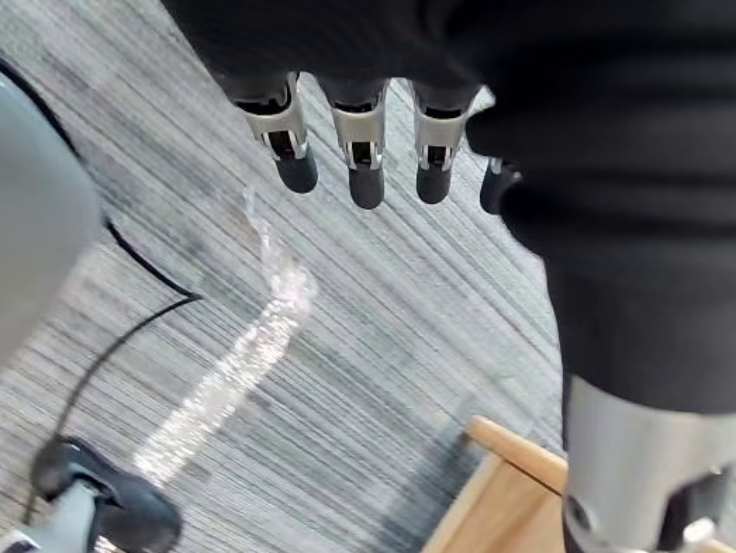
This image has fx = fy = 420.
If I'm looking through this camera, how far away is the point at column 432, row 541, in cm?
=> 55.1 cm
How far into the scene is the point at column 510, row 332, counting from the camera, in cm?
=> 70.7 cm
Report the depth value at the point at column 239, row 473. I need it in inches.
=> 22.6 in
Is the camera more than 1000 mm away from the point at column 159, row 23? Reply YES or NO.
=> NO
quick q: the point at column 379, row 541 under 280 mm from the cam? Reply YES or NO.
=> NO
